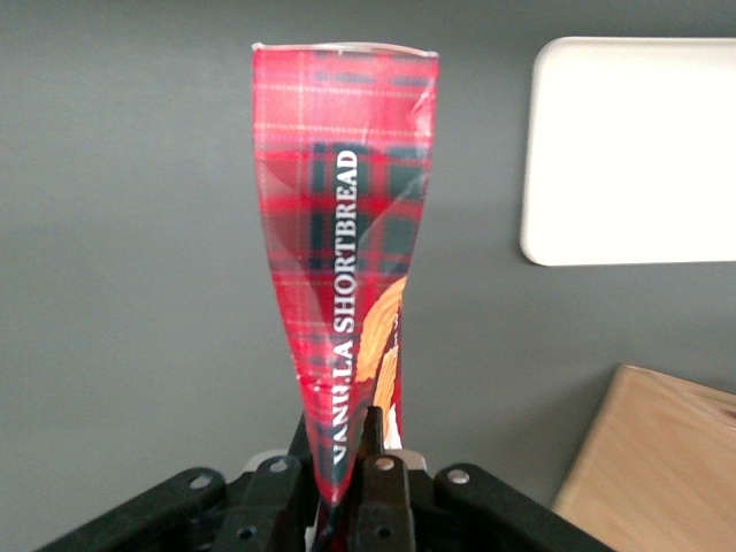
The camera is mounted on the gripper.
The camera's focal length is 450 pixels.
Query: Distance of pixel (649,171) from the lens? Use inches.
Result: Maybe 21.6 inches.
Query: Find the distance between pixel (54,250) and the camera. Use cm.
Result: The depth is 52.4 centimetres.
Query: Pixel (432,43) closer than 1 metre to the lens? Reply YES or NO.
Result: YES
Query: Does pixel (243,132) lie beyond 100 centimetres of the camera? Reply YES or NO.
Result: NO
